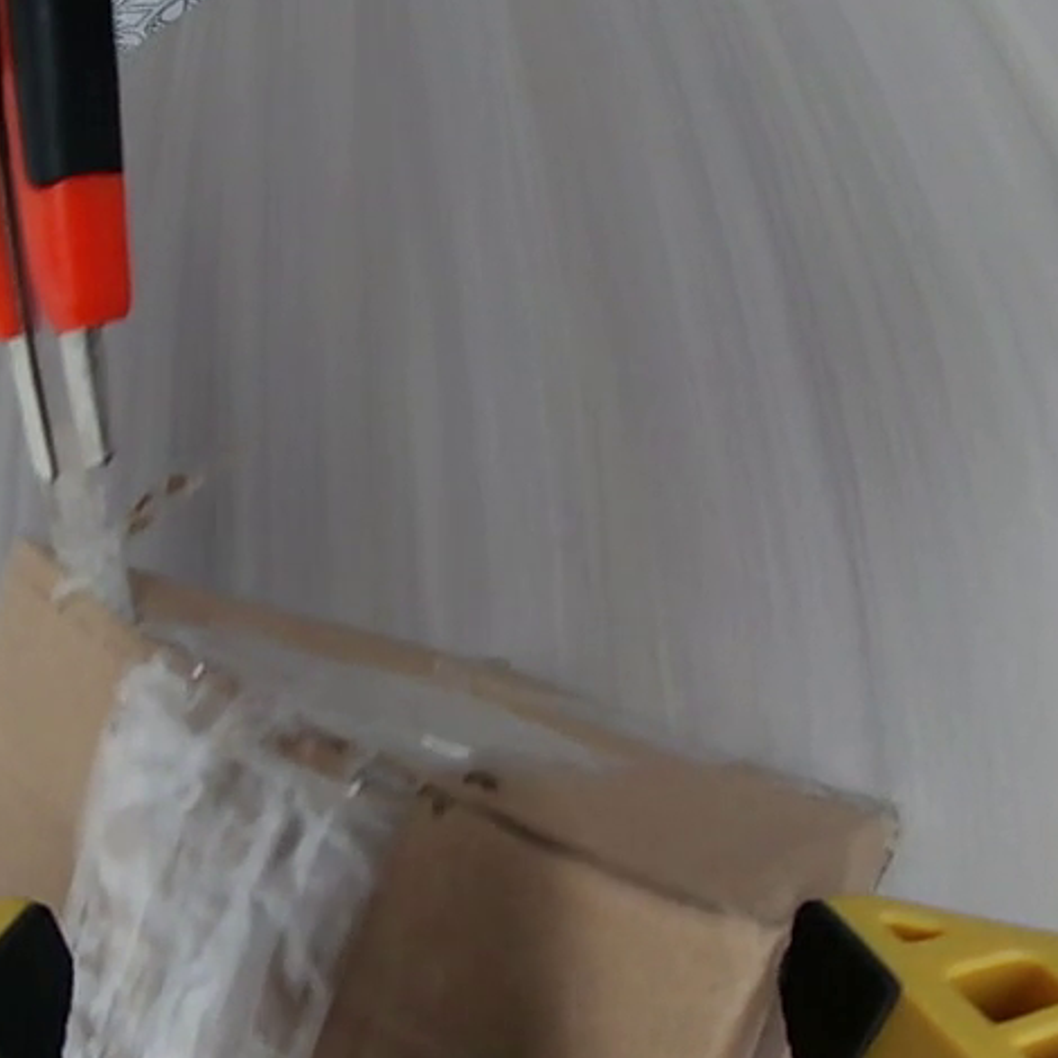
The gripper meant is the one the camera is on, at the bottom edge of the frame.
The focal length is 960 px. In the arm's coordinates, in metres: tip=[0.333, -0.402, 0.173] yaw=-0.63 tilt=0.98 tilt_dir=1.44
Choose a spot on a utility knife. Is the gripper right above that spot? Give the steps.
Utility knife: at (50, 187)
Spot straight below the gripper: (773, 869)
Error right in the picture: about -0.031 m
Error up in the picture: about 0.088 m
Picture right, in the arm's axes = (cos(yaw), sin(yaw)) = (cos(-0.63), sin(-0.63)) = (0.808, -0.589)
Picture up, in the arm's axes = (-sin(yaw), cos(yaw)) = (0.589, 0.808)
Move = error right * picture right + error up * picture up = -0.031 * (0.808, -0.589) + 0.088 * (0.589, 0.808) = (0.027, 0.089) m
New position = tip + move = (0.333, -0.402) + (0.027, 0.089) = (0.360, -0.313) m
Distance to move = sqrt(0.027^2 + 0.089^2) = 0.093 m
Lined up (within 0.02 m)? 0.093 >= 0.02, so no
